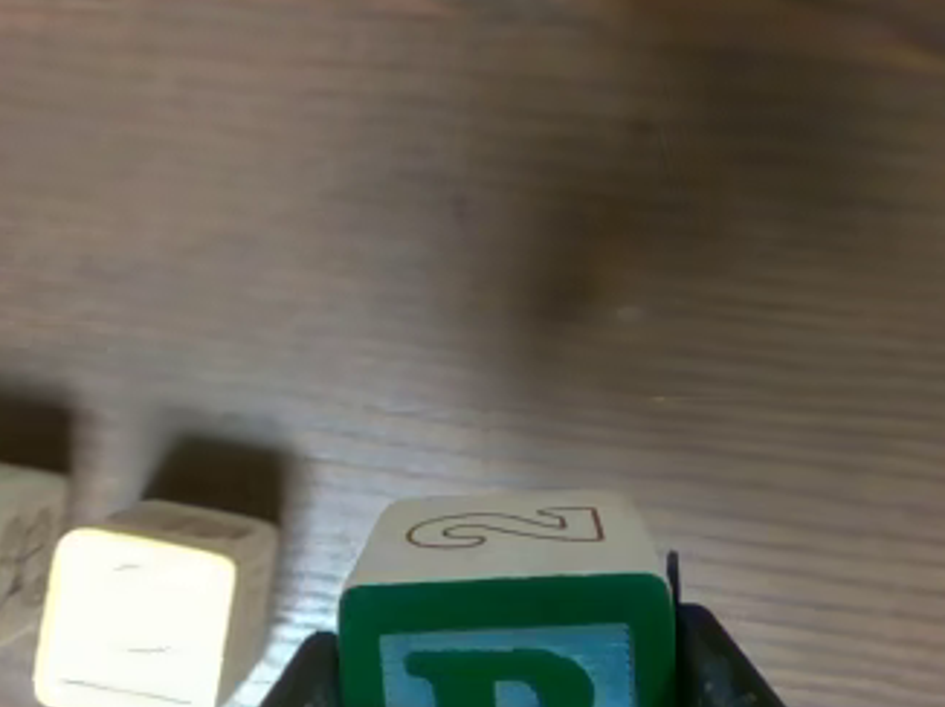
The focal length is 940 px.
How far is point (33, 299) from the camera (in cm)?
18.3
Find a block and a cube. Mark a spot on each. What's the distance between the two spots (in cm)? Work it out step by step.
Block: pixel (505, 624), depth: about 8.3 cm
Cube: pixel (157, 604), depth: about 15.2 cm
Difference across the image: about 5.7 cm
Depth difference = 15.2 - 8.3 = 6.9 cm
Distance = sqrt(difference across the image^2 + depth difference^2) = sqrt(5.7^2 + 6.9^2) = 8.9 cm
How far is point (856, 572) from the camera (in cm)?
17.7
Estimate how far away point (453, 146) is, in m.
0.180
